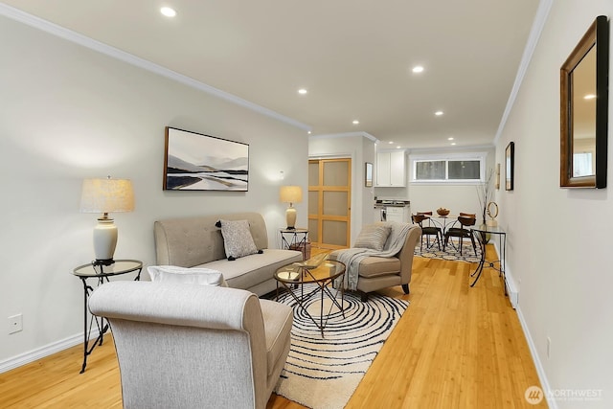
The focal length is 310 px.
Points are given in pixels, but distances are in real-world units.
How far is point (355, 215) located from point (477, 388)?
4645mm

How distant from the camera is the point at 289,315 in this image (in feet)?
6.82

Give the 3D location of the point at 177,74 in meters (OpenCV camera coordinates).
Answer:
(-1.37, -1.39, 3.35)

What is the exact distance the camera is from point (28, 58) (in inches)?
90.6

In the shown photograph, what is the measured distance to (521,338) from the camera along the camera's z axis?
2.71 meters

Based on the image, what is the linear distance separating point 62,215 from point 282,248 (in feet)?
10.5

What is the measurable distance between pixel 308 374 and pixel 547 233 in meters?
1.86

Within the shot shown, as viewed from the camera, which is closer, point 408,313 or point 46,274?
point 46,274

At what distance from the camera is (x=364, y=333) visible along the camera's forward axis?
9.21 ft

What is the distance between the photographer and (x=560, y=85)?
171 centimetres

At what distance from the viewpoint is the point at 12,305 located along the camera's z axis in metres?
2.26

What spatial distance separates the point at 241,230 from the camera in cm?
375

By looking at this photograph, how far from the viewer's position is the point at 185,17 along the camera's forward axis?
2.29 meters

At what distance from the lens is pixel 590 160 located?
1.31 metres

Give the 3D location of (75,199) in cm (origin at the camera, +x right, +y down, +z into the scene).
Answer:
(-190, -4, 259)

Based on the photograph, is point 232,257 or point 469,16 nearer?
point 469,16

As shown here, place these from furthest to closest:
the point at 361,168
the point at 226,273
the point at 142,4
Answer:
1. the point at 361,168
2. the point at 226,273
3. the point at 142,4

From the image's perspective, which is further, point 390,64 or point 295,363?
point 390,64

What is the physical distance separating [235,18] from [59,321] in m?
2.73

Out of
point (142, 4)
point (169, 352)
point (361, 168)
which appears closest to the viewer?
point (169, 352)

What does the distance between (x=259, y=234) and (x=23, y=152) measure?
2498mm

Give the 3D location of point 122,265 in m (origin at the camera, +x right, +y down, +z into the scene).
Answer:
(-1.49, 0.50, 2.55)

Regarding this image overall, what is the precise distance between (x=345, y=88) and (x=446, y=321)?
2777mm
